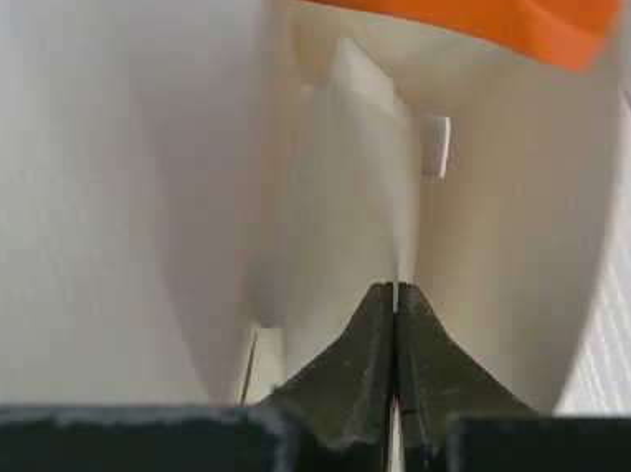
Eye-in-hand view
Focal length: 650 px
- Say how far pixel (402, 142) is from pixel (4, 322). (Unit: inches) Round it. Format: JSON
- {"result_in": 5}
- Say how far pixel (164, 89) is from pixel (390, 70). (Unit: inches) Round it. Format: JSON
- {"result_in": 3}
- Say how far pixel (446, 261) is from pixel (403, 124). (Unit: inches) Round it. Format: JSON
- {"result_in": 2}
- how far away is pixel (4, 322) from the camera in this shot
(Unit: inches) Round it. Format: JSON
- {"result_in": 9}
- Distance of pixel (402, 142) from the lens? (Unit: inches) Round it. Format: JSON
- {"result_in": 8}
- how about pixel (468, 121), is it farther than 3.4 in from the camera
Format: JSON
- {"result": true}
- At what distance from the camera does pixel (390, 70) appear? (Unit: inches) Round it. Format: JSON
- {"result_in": 8}
